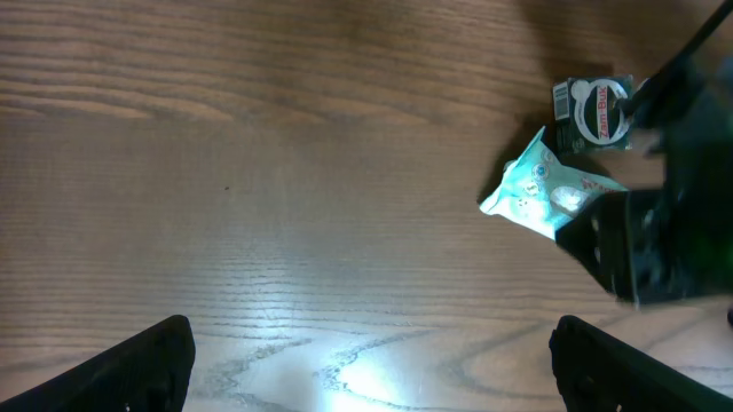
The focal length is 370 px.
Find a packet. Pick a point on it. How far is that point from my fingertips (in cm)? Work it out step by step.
Where the fingertips would meet: pixel (365, 338), depth ≈ 9.5 cm
Packet: pixel (593, 125), depth ≈ 31.7 cm
Forward = object depth − fingertip depth = 31.7 − 9.5 = 22.2 cm
Right of the fingertips ≈ 19.3 cm
Down from the fingertips ≈ -10.4 cm
Straight-line distance = √(forward² + right² + down²) = √(22.2² + 19.3² + (-10.4)²) = 31.2 cm
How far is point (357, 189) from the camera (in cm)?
31.5
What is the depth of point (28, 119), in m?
0.274
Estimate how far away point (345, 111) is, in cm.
31.0
